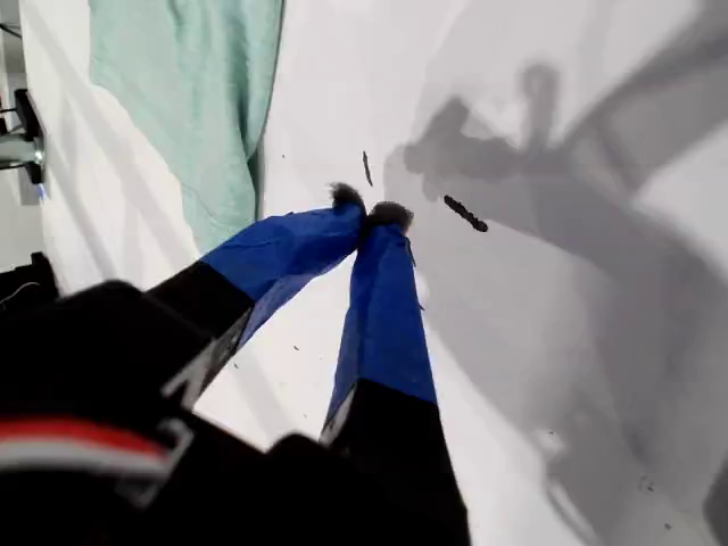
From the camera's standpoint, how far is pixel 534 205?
0.143 meters

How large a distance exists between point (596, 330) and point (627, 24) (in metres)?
0.070

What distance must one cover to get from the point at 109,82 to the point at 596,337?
33.9cm

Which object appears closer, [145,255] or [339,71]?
[339,71]

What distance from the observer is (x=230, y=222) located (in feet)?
0.912

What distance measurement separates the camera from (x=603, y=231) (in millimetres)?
131

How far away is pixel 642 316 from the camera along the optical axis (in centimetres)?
13.0

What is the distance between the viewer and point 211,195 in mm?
281

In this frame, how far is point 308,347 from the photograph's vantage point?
0.256 meters

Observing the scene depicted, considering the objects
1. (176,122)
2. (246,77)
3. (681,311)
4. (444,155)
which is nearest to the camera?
(681,311)

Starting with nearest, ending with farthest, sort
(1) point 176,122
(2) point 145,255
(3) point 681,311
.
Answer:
(3) point 681,311, (1) point 176,122, (2) point 145,255

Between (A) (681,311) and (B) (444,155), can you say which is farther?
(B) (444,155)

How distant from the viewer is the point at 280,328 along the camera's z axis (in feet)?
0.893

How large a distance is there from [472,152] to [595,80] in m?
0.038

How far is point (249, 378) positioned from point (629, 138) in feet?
0.825

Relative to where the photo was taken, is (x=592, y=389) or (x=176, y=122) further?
(x=176, y=122)

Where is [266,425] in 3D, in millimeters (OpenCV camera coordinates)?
(-54, 88, 321)

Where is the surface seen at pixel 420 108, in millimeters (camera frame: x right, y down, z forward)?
(17, -48, 163)

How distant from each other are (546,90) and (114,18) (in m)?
0.288

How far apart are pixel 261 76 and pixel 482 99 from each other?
0.109m

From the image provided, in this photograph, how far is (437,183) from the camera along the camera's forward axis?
6.56 inches

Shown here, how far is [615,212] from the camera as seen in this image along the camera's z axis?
0.127 metres

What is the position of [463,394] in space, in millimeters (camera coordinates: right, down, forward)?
(34, 40, 185)
